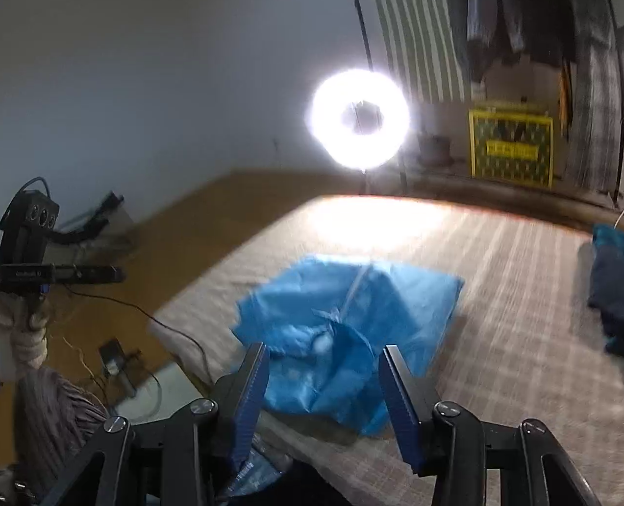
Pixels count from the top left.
Estimate how far from the lens the yellow crate at [511, 147] is.
898 millimetres.

How far is it from the yellow crate at [511, 147] over to the spot at [383, 264]?
854 millimetres.

Which one's nearer, the spot at [383, 264] or the spot at [166, 355]?
The spot at [383, 264].

If I'm looking through this camera, how far away is the spot at [505, 445]?
61 millimetres.

How far apart are the spot at [505, 445] and the spot at [254, 505] in real space, point to point?
575 millimetres.

Would you say the spot at [254, 505] is behind the spot at [419, 449], depth-wise, from the camera's view?
Yes.

